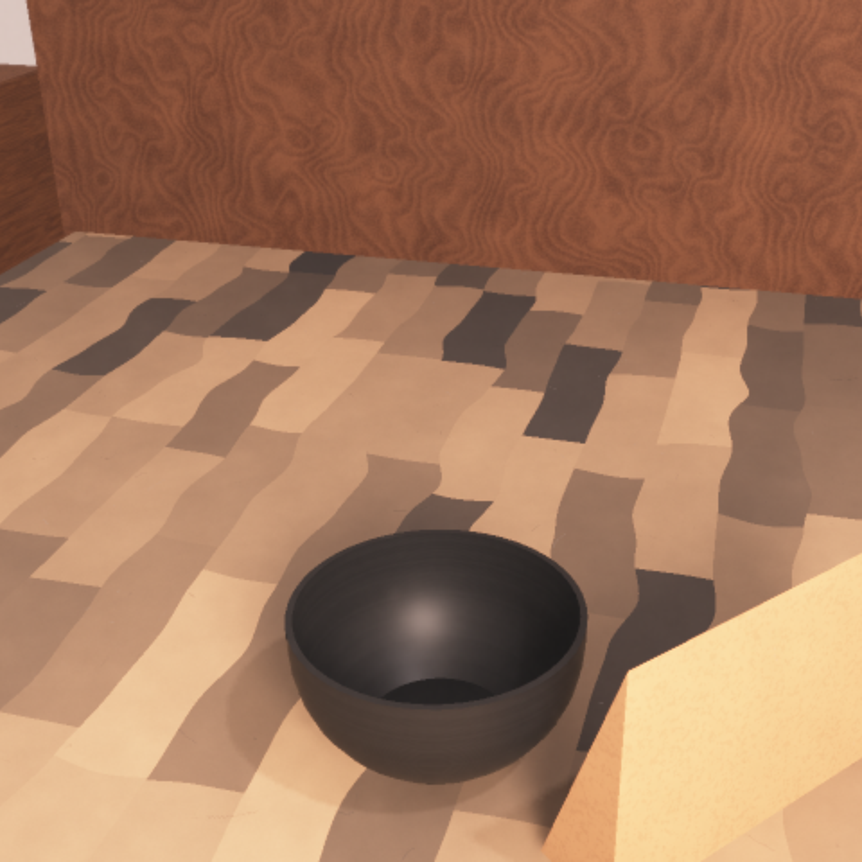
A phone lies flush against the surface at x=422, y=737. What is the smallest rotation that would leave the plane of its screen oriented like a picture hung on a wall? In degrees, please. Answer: 5°
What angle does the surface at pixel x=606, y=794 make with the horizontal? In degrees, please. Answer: 90°
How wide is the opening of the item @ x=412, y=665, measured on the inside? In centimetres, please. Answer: 11 centimeters
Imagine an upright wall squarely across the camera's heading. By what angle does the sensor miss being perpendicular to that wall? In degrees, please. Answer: 63°
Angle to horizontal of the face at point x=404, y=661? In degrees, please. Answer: 43°
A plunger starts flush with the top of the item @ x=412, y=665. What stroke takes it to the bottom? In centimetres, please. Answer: 6 centimeters
